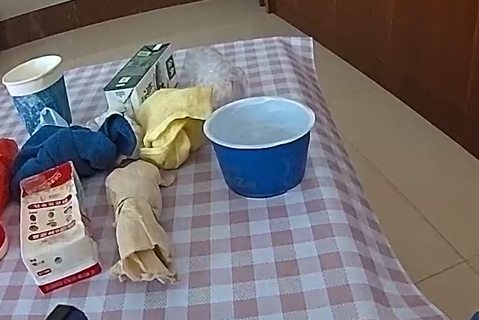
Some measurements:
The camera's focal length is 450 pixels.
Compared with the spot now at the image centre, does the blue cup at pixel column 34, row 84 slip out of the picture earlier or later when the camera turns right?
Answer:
Earlier
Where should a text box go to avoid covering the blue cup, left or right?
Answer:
Right
